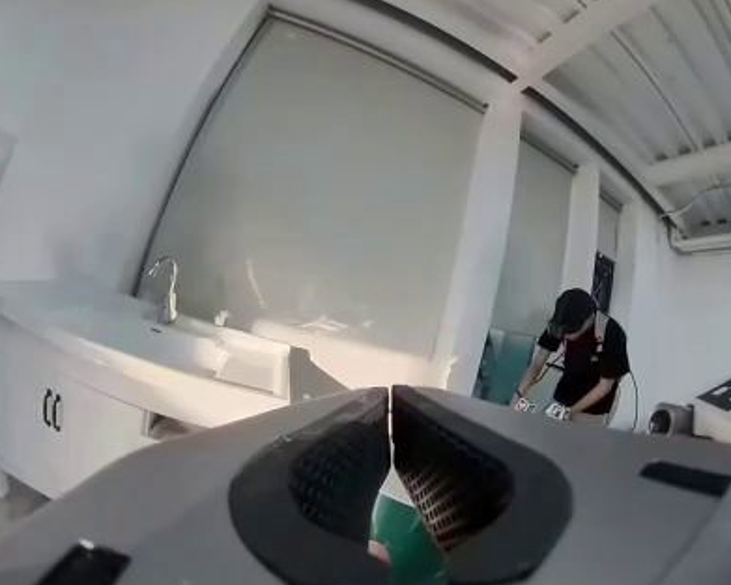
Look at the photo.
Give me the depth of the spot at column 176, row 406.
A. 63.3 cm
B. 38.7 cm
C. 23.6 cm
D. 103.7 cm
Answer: A.
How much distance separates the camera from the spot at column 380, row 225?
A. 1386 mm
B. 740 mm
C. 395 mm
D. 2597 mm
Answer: A.
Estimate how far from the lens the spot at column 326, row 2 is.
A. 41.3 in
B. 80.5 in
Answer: A.
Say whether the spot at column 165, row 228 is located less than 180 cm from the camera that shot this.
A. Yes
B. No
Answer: A.
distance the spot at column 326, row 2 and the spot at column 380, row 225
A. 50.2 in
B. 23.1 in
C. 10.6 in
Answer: A.
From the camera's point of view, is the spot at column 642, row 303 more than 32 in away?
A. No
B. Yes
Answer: B.
